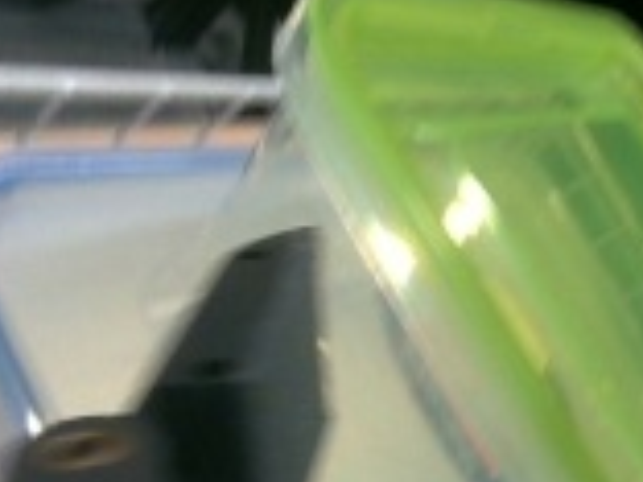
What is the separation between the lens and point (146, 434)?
3.19 inches

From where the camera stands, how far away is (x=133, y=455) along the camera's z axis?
0.255ft

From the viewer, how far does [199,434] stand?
8.3cm

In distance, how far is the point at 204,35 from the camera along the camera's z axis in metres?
1.840

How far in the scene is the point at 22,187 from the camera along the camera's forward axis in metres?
0.145

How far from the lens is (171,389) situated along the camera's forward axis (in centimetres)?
8.3

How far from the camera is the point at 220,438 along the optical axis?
8.3 centimetres

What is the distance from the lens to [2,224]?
138 mm
